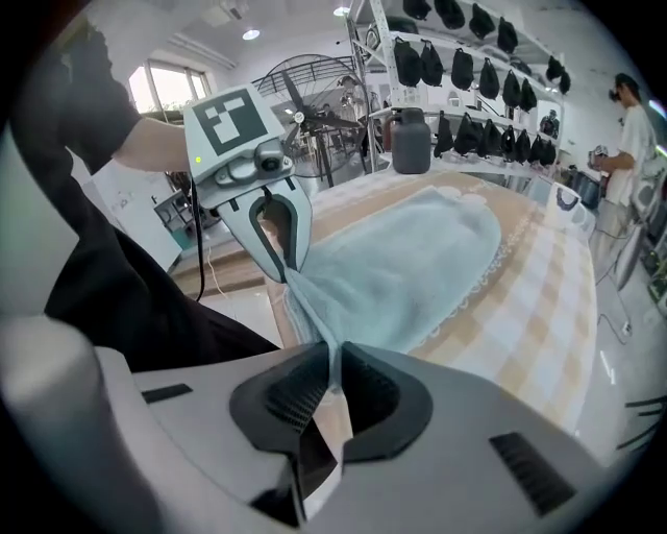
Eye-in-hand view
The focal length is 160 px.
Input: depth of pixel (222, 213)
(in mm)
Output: 131
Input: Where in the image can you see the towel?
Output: (417, 262)
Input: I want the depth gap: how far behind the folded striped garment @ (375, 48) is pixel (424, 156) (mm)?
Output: not in the image
